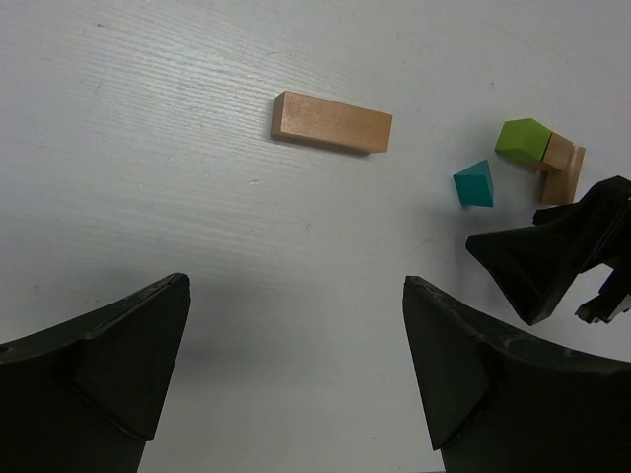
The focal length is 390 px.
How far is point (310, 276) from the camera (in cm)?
28.2
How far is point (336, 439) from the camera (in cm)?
31.4
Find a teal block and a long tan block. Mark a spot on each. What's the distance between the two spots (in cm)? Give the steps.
Teal block: pixel (474, 183), depth ≈ 29.2 cm
Long tan block: pixel (332, 122), depth ≈ 24.3 cm
Difference across the image ≈ 11.5 cm
Depth difference = 29.2 − 24.3 = 4.9 cm
Total distance = √(difference across the image² + depth difference²) = √(11.5² + 4.9²) = 12.5 cm
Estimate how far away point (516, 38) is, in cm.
30.4
